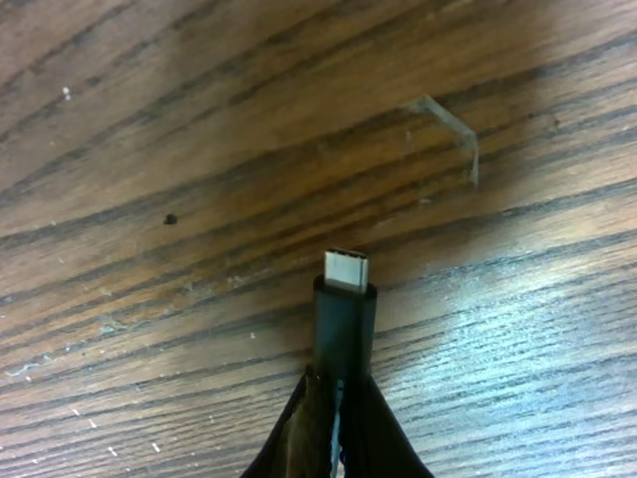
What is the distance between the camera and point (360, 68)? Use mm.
Approx. 67 mm.
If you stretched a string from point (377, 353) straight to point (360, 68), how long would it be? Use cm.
Approx. 5.7 cm.
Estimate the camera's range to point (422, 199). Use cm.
Approx. 7.5 cm.
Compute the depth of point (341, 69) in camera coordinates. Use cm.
Approx. 6.8 cm.
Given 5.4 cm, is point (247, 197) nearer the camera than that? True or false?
False.
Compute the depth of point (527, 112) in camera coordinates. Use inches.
Approx. 2.6 in.
